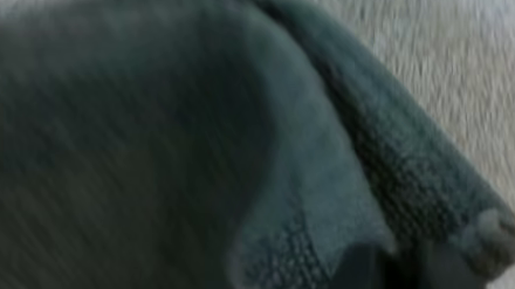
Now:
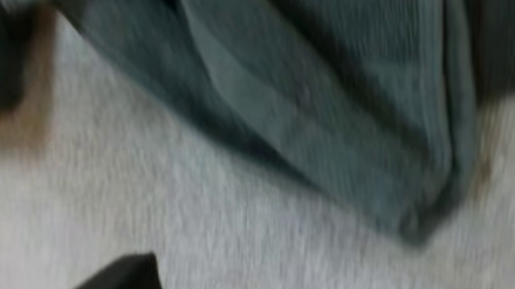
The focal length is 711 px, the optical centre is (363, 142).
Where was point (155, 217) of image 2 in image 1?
out of view
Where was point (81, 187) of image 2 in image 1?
out of view
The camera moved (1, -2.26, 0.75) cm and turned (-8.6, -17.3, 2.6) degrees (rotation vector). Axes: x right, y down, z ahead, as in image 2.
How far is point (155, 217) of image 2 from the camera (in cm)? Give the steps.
Same point in image 1: out of view, so can't triangulate
Depth ≈ 36.6 cm
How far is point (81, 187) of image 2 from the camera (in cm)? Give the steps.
Same point in image 1: out of view, so can't triangulate
Depth ≈ 39.0 cm
